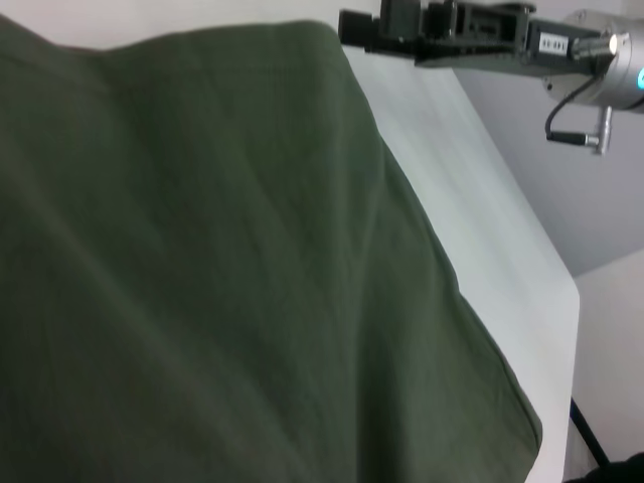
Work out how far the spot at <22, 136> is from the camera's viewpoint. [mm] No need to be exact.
about 180 mm
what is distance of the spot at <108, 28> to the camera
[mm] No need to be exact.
about 249 mm
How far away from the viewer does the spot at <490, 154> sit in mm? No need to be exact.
about 704 mm
